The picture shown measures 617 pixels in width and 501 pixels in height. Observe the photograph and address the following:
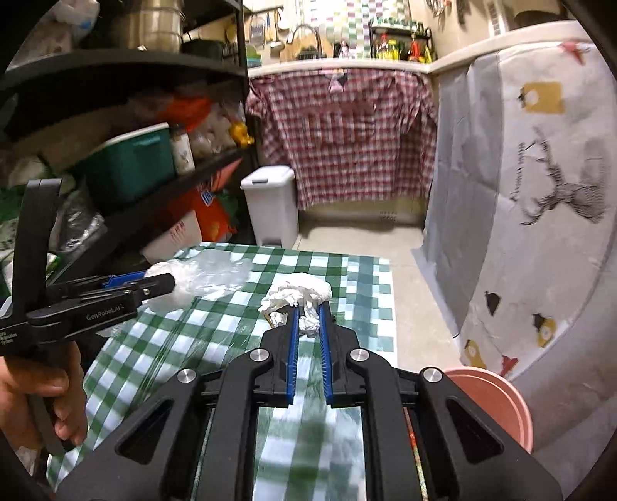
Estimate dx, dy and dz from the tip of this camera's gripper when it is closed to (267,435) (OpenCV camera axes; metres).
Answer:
(-0.046, 0.167, 0.074)

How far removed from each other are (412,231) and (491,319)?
79.8 centimetres

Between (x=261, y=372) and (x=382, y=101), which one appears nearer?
(x=261, y=372)

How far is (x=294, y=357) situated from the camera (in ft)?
0.260

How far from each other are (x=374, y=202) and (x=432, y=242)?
37.6cm

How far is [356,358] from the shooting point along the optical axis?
0.071m

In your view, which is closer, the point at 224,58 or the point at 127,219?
the point at 127,219

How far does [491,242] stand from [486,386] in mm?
338

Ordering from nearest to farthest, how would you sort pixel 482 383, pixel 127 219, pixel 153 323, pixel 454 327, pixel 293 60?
pixel 482 383 < pixel 153 323 < pixel 127 219 < pixel 454 327 < pixel 293 60

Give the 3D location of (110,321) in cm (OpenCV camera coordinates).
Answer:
(-12.3, 4.3, 10.5)

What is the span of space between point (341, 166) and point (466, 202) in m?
0.592

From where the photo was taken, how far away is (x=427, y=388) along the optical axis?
0.179 feet

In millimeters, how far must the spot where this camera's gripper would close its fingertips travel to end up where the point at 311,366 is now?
187

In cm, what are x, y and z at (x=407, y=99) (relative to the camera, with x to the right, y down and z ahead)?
(40.7, -62.9, 75.8)

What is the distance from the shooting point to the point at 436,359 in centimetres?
57.0

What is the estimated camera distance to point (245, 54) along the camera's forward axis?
0.755m

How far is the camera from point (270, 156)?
3.406ft

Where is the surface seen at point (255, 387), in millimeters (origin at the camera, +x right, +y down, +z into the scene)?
(-16, 41, 62)

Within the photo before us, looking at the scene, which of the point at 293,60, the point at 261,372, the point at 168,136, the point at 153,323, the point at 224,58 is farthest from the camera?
the point at 293,60

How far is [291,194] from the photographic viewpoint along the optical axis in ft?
3.300

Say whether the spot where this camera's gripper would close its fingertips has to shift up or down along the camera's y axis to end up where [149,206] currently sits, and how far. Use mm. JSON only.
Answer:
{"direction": "up", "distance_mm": 141}

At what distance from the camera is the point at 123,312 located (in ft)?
0.378

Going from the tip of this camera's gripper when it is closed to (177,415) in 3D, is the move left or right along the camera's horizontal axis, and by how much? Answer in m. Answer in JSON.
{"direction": "left", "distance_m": 0.035}

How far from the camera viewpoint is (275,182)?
86.5cm

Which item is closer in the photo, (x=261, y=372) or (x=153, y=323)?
(x=261, y=372)

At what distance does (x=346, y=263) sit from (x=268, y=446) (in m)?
0.349

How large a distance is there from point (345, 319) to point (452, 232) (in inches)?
22.53
